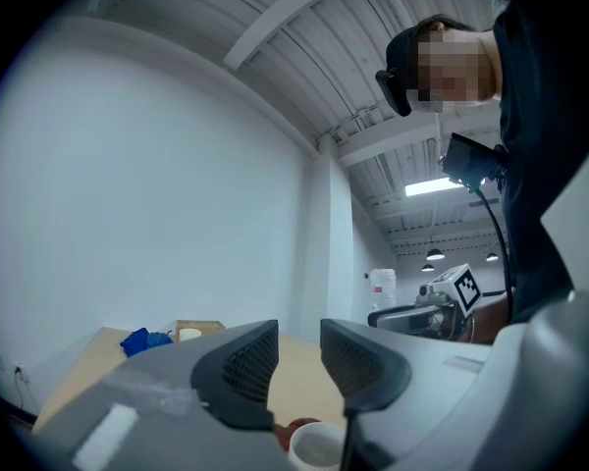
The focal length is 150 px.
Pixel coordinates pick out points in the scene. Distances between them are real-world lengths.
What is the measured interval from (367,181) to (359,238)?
991 mm

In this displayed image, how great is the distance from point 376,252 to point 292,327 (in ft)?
8.615

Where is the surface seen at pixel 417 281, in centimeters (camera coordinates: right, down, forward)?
(309.7, 110.6, 299.8)

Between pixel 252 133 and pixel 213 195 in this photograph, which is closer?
pixel 213 195

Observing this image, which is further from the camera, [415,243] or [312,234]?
[415,243]

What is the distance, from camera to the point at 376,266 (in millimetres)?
2875

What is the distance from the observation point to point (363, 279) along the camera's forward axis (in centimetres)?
236.3

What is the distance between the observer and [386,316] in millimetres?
178

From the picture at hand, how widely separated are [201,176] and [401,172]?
260.5 cm

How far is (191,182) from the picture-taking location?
2.456ft

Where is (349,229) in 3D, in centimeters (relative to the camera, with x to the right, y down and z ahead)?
(63.2, -7.6, 163.6)

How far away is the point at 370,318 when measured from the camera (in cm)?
21.4

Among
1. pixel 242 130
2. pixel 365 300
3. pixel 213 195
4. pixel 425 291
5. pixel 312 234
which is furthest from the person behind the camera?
pixel 365 300

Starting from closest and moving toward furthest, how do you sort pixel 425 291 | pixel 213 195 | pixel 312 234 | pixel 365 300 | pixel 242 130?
pixel 425 291
pixel 213 195
pixel 242 130
pixel 312 234
pixel 365 300

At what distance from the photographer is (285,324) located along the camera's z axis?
1.080 m

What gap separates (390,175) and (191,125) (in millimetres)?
2586

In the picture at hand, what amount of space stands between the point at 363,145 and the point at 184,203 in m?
1.783

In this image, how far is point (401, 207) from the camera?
2.517 metres

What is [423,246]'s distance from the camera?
124.08 inches

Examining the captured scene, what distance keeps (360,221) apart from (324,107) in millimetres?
1856

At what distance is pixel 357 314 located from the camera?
6.916ft

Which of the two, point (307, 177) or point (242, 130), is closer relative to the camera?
point (242, 130)

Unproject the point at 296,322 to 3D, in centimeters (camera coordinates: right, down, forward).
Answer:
(2.3, 76.3, 117.9)
